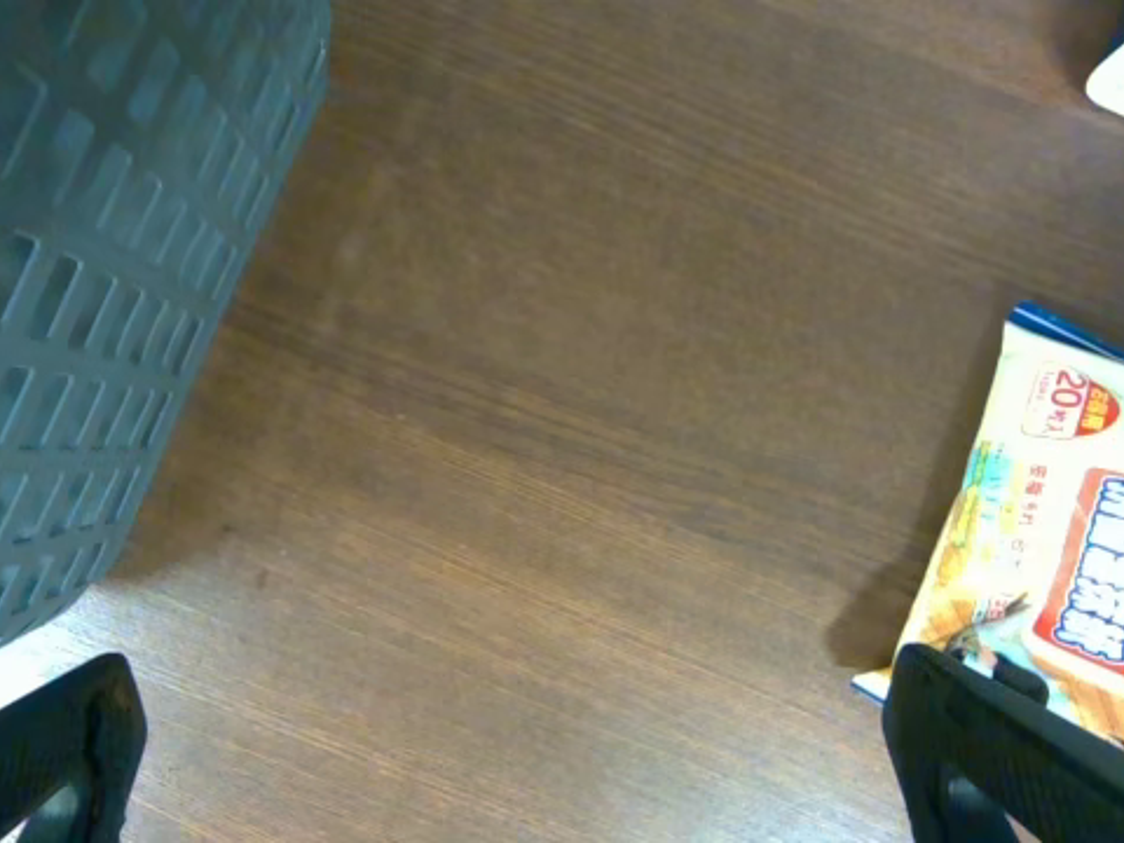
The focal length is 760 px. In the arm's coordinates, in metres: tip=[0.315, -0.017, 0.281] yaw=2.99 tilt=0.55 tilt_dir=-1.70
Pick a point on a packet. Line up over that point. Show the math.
Packet: at (1087, 588)
Spot straight below the gripper: (521, 543)
Gap right in the picture ≈ 0.269 m
Gap up in the picture ≈ -0.017 m
Picture right, in the arm's axes = (cos(yaw), sin(yaw)) = (cos(2.99), sin(2.99)) = (-0.989, 0.151)
Picture up, in the arm's axes = (-sin(yaw), cos(yaw)) = (-0.151, -0.989)
Move = gap right * picture right + gap up * picture up = 0.269 * (-0.989, 0.151) + (-0.017) * (-0.151, -0.989) = (-0.263, 0.057) m
New position = tip + move = (0.315, -0.017) + (-0.263, 0.057) = (0.052, 0.040) m
Length of the move = sqrt((-0.263)^2 + 0.057^2) = 0.269 m
Lined up before the move (within 0.02 m)? 0.269 >= 0.02, so no
